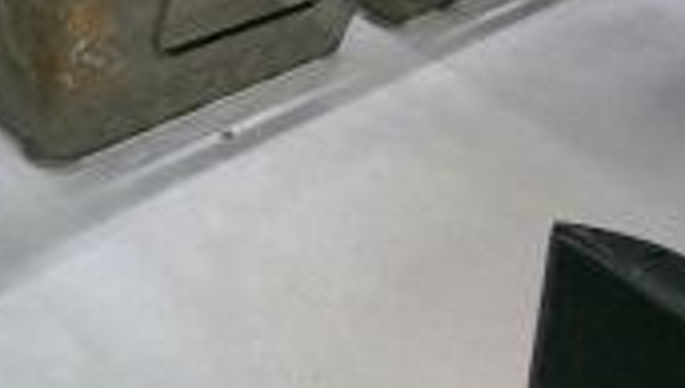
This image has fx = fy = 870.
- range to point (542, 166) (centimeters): 34.2
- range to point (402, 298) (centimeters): 26.2
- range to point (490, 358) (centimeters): 25.6
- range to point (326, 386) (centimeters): 22.7
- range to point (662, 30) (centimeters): 47.1
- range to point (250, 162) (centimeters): 28.5
